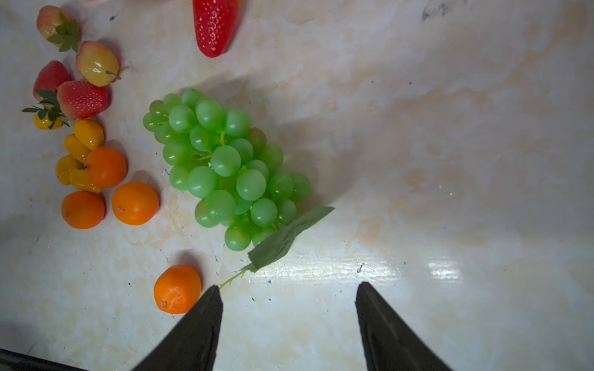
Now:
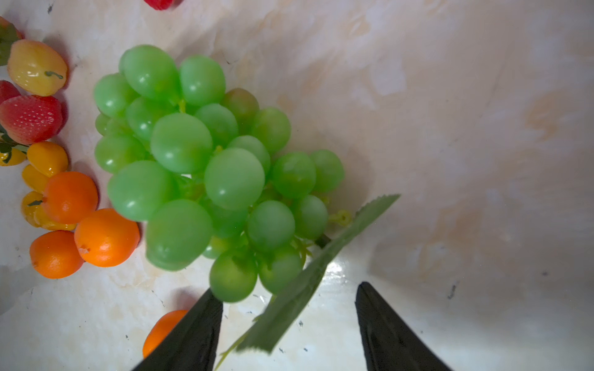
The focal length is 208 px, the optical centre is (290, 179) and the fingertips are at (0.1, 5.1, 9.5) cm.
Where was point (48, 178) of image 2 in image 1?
[88, 149]
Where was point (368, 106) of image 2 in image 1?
[330, 153]
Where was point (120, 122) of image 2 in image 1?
[178, 133]
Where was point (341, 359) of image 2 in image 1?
[291, 307]
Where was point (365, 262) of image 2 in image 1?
[315, 245]
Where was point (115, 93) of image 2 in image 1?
[183, 117]
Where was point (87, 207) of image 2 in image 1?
[118, 178]
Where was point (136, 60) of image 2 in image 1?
[205, 107]
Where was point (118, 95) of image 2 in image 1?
[184, 119]
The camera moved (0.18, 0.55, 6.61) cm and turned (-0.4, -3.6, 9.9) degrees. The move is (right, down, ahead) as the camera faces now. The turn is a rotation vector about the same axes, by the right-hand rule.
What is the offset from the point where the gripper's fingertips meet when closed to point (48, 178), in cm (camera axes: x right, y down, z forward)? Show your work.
Match in image 1: (88, 149)
Lens distortion: small
Without the rotation = (88, 149) rotated by (0.4, 3.6, -9.9) degrees = (110, 181)
Shift in x = 110 − 48 = 62 px
Pixels from centre = 110 − 290 = -180 px
Depth = (focal length × move right − pixels from centre × move ahead) / shift = (208 × 0.18 − (-180) × 6.61) / 62 = (37.44 − (-1189.8)) / 62 = 1227.24 / 62 = 19.8 cm
Right of the camera = (x − centre x) × depth / focal length = (48 − 290) × 19.8 / 208 = -23.0 cm
Down from the camera = (y − centre y) × depth / focal length = (178 − 179) × 19.8 / 208 = -0.1 cm
From the fingertips = (right, down, depth) − fingertips = (-23.0, -0.1, 19.8) − (0.1, 5.1, 9.5) = (-23.1, -5.2, 10.3) cm
Would the fingertips close on that exact spot? no
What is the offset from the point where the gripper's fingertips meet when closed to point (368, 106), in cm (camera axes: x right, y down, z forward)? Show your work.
Match in image 1: (330, 153)
Lens distortion: small
Without the rotation = (330, 153) rotated by (0.4, 3.6, -9.9) degrees = (338, 143)
Shift in y = 143 − 106 = 37 px
Pixels from centre = 143 − 179 = -36 px
Depth = (focal length × move down − pixels from centre × move ahead) / shift = (208 × 0.55 − (-36) × 6.61) / 37 = (114.4 − (-237.96)) / 37 = 352.36 / 37 = 9.5 cm
Right of the camera ≈ 3.6 cm
Down from the camera ≈ -3.1 cm
From the fingertips = (right, down, depth) − fingertips = (3.6, -3.1, 9.5) − (0.1, 5.1, 9.5) = (3.5, -8.2, 0.0) cm
Would the fingertips close on that exact spot? no
